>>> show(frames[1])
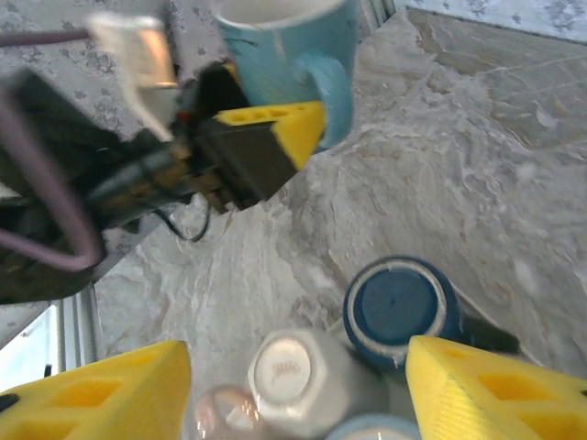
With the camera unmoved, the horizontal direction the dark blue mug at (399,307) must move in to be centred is left.
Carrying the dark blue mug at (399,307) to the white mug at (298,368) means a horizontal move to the left in the frame.
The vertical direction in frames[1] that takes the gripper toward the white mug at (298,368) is down.
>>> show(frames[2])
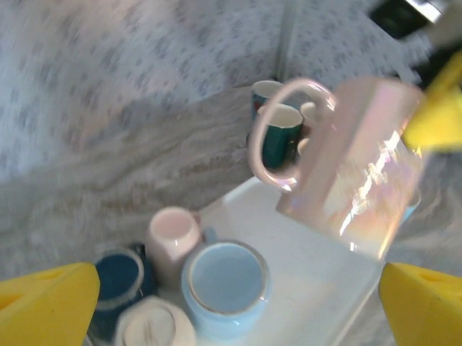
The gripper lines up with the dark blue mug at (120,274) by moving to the left.
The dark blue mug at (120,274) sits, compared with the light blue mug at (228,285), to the left in the photo.
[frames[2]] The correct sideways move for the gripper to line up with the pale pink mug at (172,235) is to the left.
